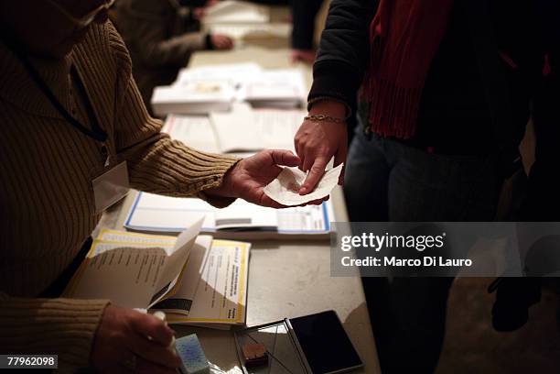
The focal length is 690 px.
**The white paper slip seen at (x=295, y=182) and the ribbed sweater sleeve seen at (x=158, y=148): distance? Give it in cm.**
24.2 cm.

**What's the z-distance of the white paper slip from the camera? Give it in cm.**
114.0 cm.

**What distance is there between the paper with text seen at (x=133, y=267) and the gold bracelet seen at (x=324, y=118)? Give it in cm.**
40.4 cm.

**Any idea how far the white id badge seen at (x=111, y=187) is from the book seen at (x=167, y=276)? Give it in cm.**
16.7 cm.

